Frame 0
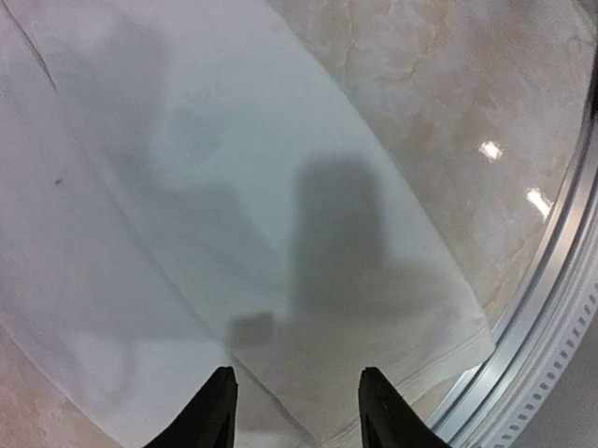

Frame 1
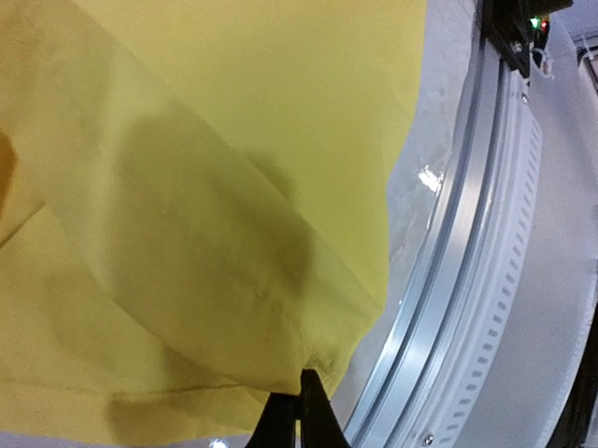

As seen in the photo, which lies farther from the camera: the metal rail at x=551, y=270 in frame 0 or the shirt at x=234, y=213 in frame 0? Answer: the metal rail
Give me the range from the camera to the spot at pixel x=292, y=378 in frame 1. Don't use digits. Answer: nine centimetres
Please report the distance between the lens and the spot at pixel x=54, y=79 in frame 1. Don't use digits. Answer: eight centimetres
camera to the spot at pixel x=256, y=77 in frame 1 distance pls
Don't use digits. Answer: eleven centimetres
